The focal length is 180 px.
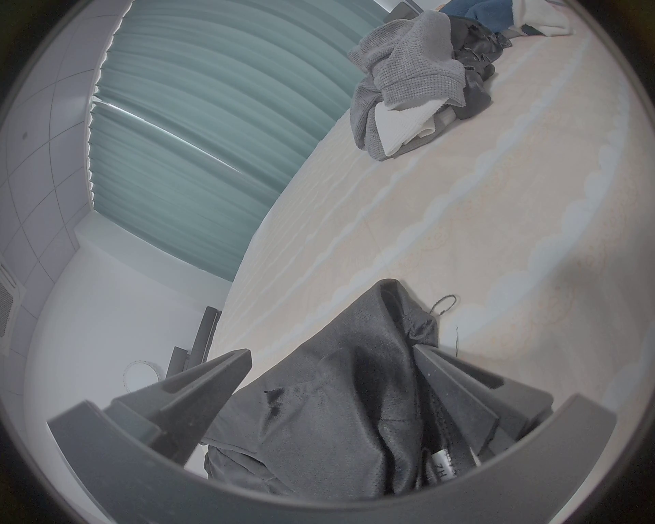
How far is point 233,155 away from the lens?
121.8 cm

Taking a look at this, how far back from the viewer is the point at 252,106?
955 millimetres

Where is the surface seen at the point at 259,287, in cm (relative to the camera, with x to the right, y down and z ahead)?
(-17.6, 6.6, 44.1)

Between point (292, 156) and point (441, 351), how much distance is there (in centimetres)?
151.8

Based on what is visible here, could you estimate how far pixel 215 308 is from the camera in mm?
2096

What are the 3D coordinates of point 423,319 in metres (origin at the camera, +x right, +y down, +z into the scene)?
(0.053, 0.032, 0.088)

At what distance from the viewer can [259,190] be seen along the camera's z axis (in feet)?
4.853

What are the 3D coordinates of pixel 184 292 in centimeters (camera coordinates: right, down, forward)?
(-185.2, 38.9, 189.5)

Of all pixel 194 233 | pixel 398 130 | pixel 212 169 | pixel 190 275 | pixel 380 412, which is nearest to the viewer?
pixel 380 412

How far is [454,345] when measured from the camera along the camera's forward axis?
0.074m

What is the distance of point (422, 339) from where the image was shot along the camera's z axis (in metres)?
0.086

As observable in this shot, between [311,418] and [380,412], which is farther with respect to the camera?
[311,418]

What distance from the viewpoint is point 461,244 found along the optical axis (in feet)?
0.308

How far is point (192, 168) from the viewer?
123.8cm

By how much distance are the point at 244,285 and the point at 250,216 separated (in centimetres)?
124.6

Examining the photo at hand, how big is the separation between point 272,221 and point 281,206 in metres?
0.081

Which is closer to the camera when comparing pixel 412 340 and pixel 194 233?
pixel 412 340

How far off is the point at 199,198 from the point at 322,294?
1.927 m

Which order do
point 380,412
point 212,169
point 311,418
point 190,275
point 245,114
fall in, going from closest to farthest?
point 380,412 < point 311,418 < point 245,114 < point 212,169 < point 190,275

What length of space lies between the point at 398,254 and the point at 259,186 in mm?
1613

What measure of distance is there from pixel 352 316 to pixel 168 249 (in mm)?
2747

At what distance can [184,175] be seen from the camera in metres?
1.268
